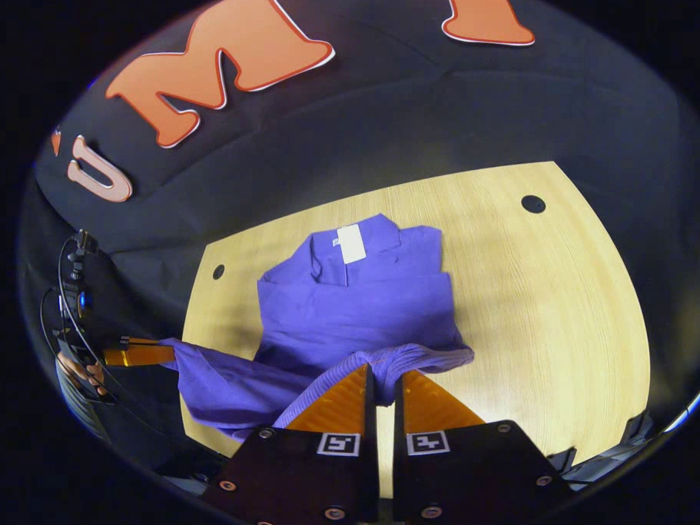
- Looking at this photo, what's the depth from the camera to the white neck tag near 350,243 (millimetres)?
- 516 millimetres.
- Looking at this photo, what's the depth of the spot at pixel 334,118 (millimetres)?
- 351 millimetres.
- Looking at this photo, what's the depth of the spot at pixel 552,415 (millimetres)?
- 194 millimetres.
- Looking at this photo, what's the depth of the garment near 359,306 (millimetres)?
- 411 millimetres.
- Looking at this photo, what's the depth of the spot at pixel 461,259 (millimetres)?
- 413 millimetres.
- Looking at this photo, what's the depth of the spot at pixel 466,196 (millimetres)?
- 482 millimetres.
